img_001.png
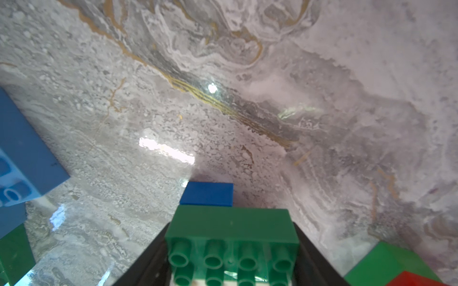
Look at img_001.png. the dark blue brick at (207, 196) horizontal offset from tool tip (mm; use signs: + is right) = -14
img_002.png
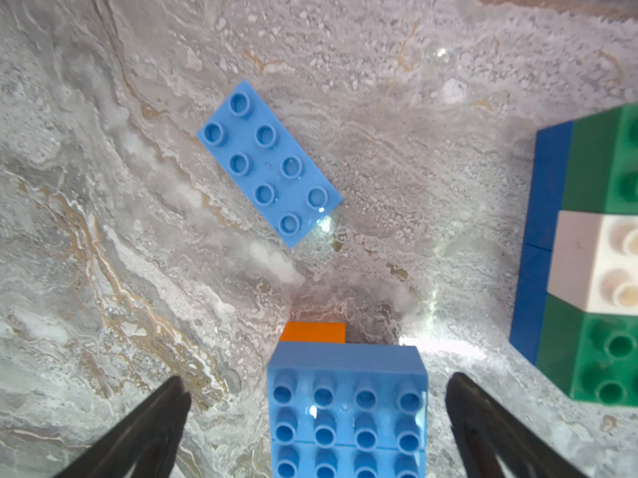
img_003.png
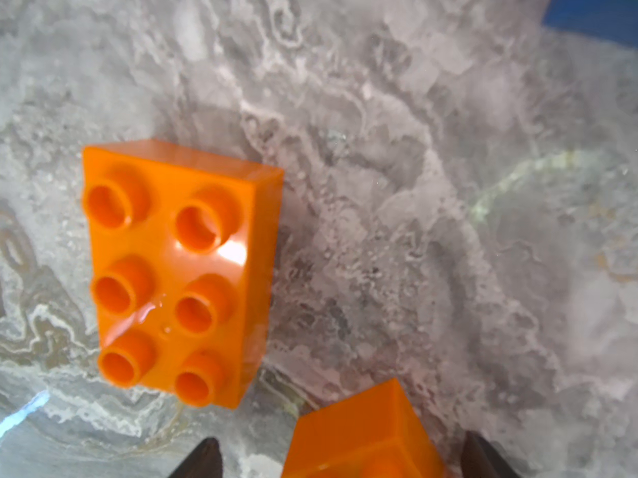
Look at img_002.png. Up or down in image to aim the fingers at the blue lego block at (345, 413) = down
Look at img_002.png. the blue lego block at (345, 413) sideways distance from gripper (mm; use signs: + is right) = +11
